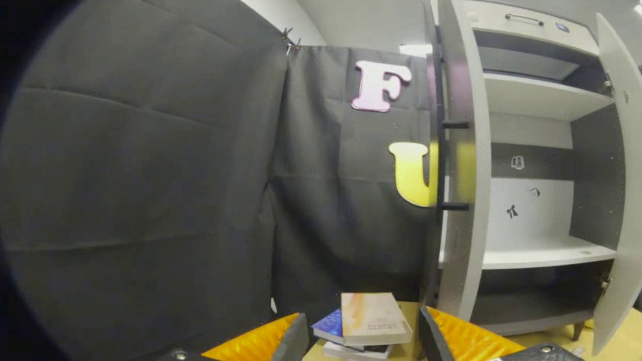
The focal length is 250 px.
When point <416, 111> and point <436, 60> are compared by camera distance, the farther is point <416, 111>.
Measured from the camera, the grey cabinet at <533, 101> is 450 mm away.
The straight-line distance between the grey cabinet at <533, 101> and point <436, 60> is 320 mm.
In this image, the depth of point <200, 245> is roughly 685 mm.
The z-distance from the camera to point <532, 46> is 381 mm.
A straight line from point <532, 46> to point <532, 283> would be 818 mm long.
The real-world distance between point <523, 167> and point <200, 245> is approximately 1043 mm.
